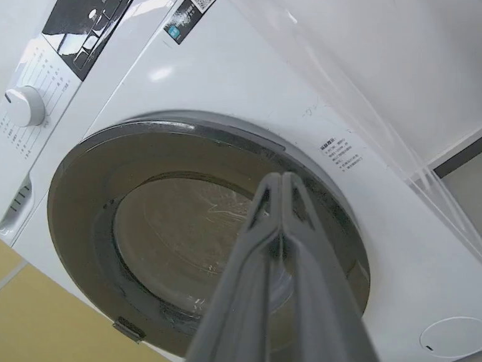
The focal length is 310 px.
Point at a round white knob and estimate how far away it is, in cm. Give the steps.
Location: (25, 107)
Endpoints: (22, 87), (28, 126)
Apparent size = sqrt((28 - 22)^2 + (126 - 87)^2) = 39 px
True size: about 5.6 cm
Distance from the camera = focal length * true size / apparent size = 310 * 5.6 / 39 = 44.5 cm
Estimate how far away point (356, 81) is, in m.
0.812
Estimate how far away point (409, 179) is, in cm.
39.9
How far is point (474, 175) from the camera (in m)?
0.829
